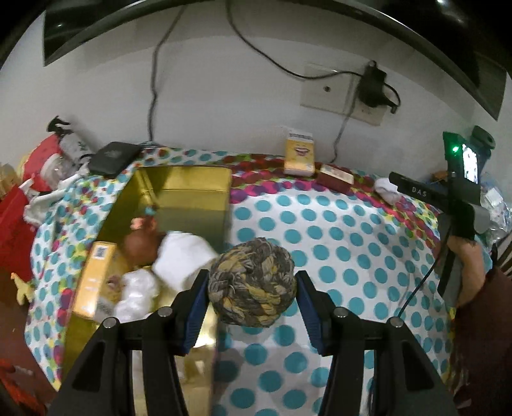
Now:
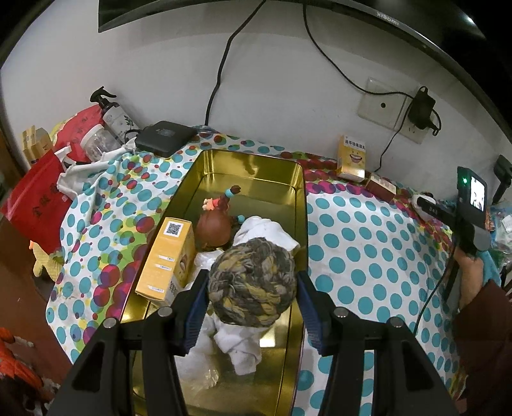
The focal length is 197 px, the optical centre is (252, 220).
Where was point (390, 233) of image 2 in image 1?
[348, 228]
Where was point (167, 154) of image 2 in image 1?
[114, 175]
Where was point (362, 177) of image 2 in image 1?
[310, 170]
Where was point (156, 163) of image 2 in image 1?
[103, 186]
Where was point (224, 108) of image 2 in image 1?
[164, 121]
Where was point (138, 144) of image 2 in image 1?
[90, 168]
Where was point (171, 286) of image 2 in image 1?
[100, 306]
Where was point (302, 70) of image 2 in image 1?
[232, 69]
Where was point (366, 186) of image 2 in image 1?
[317, 180]
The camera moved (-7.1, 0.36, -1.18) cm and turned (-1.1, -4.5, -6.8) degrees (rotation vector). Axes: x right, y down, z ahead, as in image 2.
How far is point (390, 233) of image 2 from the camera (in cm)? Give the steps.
In image 1: (348, 228)
Lens distortion: too large to triangulate
Estimated depth ≈ 27.4 cm
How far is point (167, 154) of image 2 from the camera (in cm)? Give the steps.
In image 1: (114, 175)
Lens distortion: too large to triangulate
Estimated depth ≈ 33.6 cm
